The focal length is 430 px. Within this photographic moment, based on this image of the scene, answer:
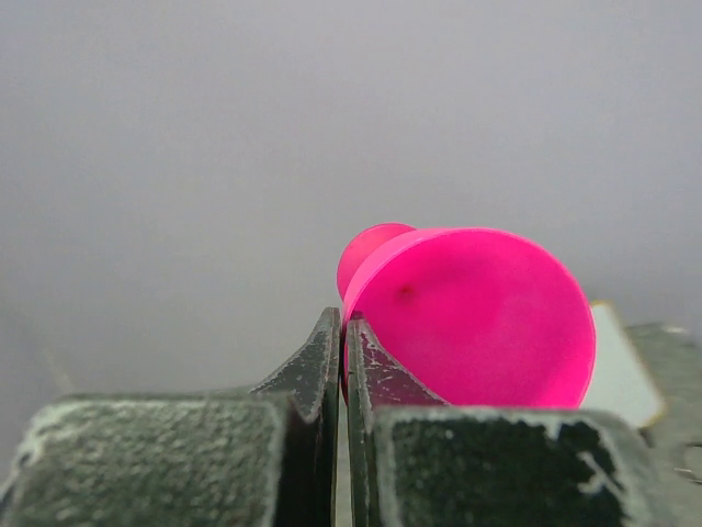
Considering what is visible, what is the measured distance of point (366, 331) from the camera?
0.121 metres

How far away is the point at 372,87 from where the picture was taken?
1.567 feet

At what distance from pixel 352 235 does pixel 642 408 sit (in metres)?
0.566

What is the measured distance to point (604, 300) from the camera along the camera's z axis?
819mm

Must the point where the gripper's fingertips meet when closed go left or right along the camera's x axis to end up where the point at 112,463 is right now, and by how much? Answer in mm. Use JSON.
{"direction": "left", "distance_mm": 19}

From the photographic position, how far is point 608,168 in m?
0.610

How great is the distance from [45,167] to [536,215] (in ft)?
2.096

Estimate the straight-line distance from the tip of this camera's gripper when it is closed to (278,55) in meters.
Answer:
0.381

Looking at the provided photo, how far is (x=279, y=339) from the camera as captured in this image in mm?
709

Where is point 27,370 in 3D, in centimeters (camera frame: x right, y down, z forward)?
(-44.0, 14.2, 58.1)

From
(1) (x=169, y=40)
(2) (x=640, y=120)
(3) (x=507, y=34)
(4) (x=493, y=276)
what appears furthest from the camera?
(2) (x=640, y=120)

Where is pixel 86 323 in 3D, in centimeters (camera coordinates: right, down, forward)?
(-37.6, 8.1, 60.7)

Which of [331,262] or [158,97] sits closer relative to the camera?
[158,97]

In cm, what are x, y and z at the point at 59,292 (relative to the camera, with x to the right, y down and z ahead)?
(-38.4, 3.5, 56.3)

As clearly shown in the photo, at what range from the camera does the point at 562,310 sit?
6.10 inches

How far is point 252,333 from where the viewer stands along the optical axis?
687mm

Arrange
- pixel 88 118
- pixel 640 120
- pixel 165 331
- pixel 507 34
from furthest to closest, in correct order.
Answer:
1. pixel 165 331
2. pixel 640 120
3. pixel 507 34
4. pixel 88 118

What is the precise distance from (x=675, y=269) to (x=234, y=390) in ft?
2.770

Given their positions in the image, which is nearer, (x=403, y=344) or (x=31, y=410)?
(x=403, y=344)

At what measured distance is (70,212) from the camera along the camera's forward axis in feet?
1.633

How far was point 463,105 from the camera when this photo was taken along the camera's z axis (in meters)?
0.512

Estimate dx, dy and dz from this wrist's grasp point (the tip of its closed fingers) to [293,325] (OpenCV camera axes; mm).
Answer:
(-92, 76, 545)

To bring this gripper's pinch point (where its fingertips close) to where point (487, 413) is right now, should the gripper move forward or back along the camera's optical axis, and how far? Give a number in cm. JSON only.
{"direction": "back", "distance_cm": 11.6}

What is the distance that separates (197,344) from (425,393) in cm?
65.8

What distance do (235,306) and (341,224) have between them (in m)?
0.207

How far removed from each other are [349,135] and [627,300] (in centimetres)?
67.2

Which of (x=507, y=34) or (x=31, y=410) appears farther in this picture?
(x=31, y=410)
